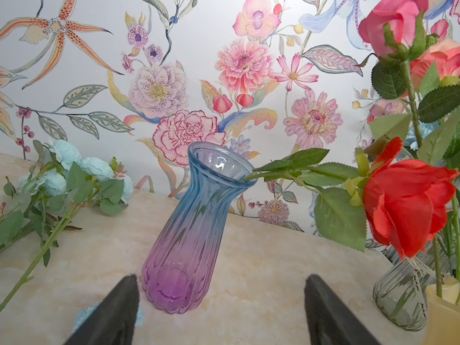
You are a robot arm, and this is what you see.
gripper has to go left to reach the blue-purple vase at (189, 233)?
Yes
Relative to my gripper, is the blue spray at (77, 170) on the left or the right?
Left, I think.
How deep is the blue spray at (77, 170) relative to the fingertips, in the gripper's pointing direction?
Looks like 11.7 inches.
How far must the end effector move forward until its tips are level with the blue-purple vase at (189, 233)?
I'd say 7.2 inches.
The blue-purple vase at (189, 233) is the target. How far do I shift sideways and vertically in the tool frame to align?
It's 1.7 inches left and 6.0 inches down in the gripper's frame.
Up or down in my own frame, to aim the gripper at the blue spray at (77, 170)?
To aim directly at the blue spray at (77, 170), the end effector must shift, in its own frame, down.
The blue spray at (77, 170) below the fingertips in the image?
No.
